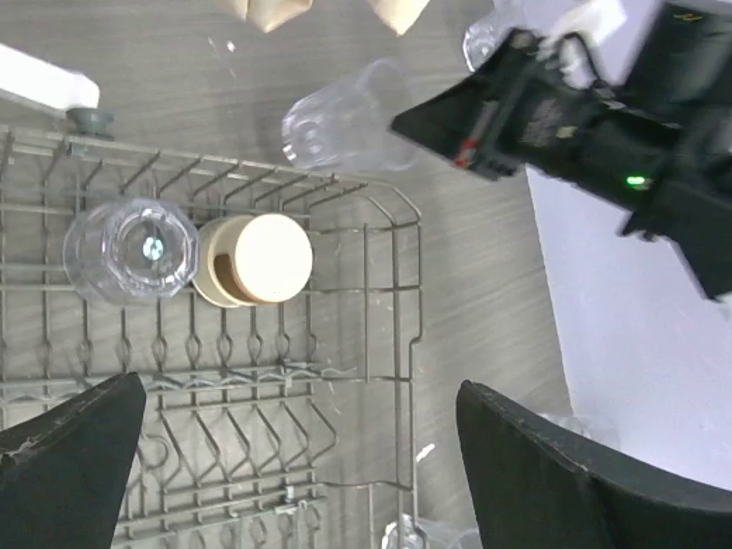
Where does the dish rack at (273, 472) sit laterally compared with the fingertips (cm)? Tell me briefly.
Approximately 2.9cm to the left.
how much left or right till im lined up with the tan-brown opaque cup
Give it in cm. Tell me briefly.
Roughly 3.6cm to the left.
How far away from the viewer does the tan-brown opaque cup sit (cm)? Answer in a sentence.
It's roughly 39.8cm from the lens.
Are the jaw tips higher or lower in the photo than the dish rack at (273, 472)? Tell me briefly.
In the photo, the jaw tips appear higher than the dish rack at (273, 472).
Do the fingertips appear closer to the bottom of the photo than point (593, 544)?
No.
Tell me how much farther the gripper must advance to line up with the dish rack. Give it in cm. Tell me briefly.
Looks like 13.5cm.
